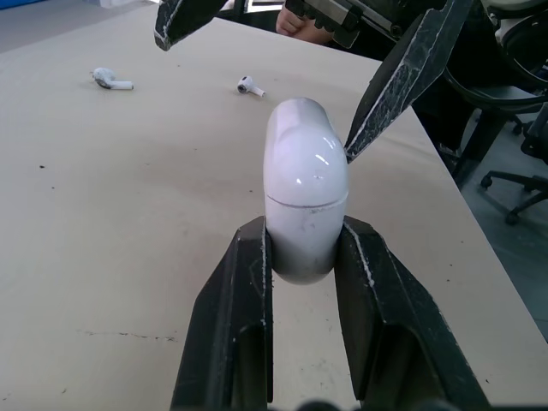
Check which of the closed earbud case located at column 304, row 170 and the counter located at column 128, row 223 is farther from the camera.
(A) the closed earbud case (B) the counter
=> (B) the counter
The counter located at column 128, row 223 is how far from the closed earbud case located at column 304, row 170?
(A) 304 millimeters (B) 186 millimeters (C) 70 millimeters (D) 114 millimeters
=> (D) 114 millimeters
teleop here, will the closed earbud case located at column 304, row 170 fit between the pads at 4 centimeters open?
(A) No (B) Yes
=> (B) Yes
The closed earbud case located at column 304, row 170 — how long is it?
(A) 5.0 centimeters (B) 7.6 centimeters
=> (A) 5.0 centimeters
